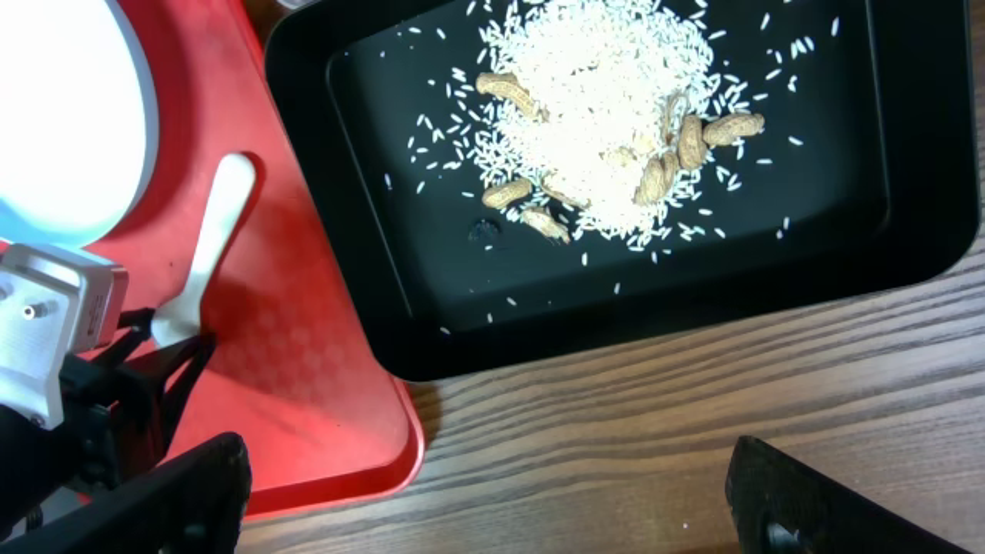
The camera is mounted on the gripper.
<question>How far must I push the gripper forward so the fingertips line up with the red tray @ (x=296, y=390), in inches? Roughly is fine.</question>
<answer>Approximately 8 inches.</answer>
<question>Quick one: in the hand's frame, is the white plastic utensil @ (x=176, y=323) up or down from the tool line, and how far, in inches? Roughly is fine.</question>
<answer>It's 4 inches down in the gripper's frame.</answer>
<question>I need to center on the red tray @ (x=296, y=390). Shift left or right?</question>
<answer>The red tray @ (x=296, y=390)? left.</answer>
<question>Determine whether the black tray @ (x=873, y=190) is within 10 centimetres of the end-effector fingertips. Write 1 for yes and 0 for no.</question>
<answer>0</answer>
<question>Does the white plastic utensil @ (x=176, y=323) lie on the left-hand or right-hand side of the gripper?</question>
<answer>Left for the white plastic utensil @ (x=176, y=323).</answer>
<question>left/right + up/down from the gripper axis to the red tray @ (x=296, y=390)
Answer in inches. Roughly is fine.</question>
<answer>You'd move 5 inches left and 5 inches down.</answer>
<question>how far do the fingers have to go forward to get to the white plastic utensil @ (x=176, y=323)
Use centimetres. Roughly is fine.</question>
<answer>Estimated 20 centimetres.</answer>
